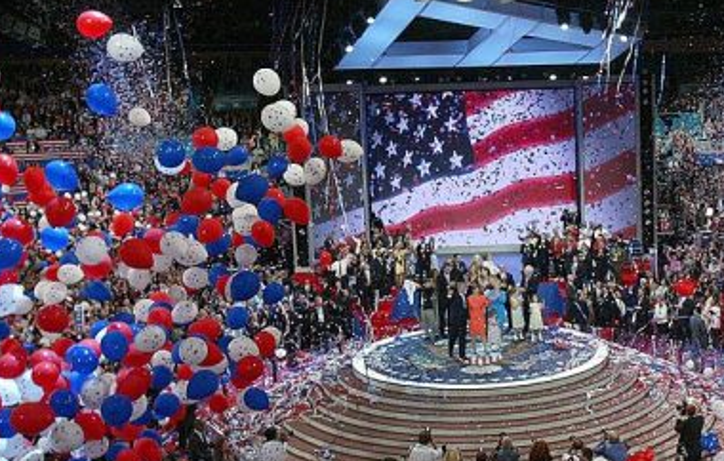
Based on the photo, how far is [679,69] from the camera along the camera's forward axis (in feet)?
86.0

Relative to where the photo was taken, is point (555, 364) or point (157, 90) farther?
point (157, 90)

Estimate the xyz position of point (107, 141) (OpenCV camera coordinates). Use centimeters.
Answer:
(-653, -228, 2521)

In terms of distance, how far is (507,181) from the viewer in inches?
885

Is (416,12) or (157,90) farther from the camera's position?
(157,90)

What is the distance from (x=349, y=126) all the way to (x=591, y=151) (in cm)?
581

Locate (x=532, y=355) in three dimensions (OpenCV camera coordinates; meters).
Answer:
(2.44, 1.79, 13.18)

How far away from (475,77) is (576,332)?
8.86 meters

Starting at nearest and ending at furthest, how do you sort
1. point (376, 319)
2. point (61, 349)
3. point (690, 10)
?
point (61, 349) → point (376, 319) → point (690, 10)

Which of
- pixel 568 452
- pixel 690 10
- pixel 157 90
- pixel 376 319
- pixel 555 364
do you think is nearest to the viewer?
pixel 568 452

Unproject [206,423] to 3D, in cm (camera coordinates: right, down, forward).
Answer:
(-183, 231, 1138)

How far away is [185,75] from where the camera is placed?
82.8 feet

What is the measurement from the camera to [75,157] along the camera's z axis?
23.9m

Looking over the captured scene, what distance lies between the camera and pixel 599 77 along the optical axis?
21.8m

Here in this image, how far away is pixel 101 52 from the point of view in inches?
965

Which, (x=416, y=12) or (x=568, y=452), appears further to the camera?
(x=416, y=12)

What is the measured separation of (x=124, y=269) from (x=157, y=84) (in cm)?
1869

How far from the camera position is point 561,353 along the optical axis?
13133 millimetres

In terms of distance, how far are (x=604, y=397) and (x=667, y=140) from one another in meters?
15.7

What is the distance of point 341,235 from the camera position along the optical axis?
73.6 ft

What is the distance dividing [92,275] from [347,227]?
14.8m

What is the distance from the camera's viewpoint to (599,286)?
15680 millimetres

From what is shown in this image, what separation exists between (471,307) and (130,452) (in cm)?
644
